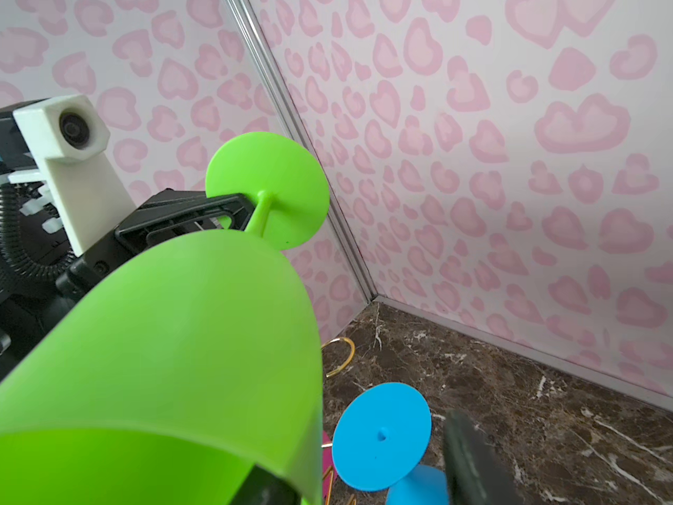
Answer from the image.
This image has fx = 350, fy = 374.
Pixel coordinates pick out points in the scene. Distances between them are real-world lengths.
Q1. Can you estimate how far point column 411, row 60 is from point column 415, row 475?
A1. 49.9 cm.

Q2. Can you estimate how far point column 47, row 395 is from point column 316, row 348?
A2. 5.5 cm.

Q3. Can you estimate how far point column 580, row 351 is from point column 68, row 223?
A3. 66.7 cm.

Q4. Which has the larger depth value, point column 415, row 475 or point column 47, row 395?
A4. Point column 415, row 475.

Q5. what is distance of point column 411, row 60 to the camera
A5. 51.5 cm.

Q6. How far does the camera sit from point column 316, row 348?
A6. 10.1 cm.

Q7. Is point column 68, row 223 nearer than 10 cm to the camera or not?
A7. Nope.

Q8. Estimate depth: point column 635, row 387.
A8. 48.5 cm.

